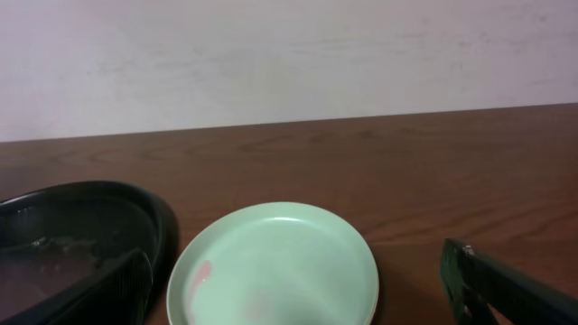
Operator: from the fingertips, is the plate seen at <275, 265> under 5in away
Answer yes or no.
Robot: no
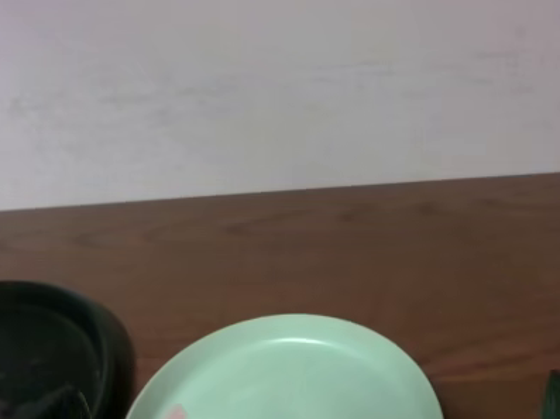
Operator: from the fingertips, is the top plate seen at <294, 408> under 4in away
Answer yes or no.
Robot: no
